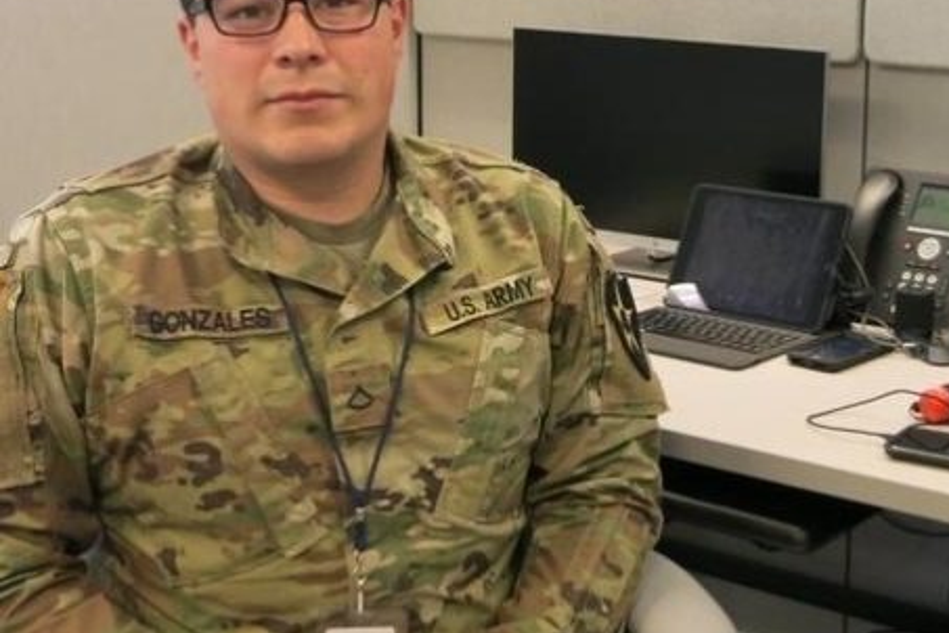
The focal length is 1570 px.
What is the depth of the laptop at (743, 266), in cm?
203.5
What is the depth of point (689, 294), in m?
2.070
